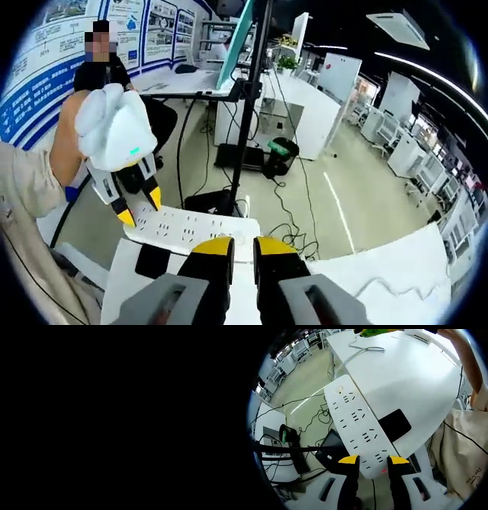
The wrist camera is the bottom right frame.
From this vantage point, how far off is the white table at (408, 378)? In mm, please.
189 millimeters.
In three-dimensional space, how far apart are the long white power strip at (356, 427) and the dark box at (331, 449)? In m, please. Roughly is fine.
0.80 meters.
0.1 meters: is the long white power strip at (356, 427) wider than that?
No.
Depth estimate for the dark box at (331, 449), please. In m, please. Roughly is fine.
0.74 meters.
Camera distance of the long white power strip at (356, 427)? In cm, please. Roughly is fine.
13 centimeters.
